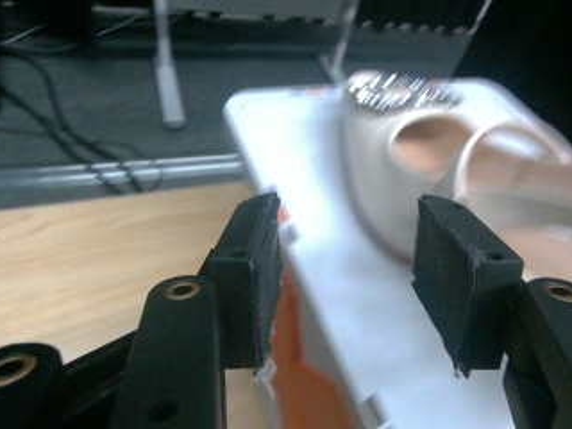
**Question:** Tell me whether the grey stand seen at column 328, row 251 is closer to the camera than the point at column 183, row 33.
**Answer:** Yes.

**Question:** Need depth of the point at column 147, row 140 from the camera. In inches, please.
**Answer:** 51.7 inches.

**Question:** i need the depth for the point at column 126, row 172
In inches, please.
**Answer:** 47.9 inches.

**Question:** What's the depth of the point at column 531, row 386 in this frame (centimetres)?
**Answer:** 6.3 centimetres.

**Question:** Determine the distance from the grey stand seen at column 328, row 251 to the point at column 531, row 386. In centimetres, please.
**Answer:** 11.7 centimetres.

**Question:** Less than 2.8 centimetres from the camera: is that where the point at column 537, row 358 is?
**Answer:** No.

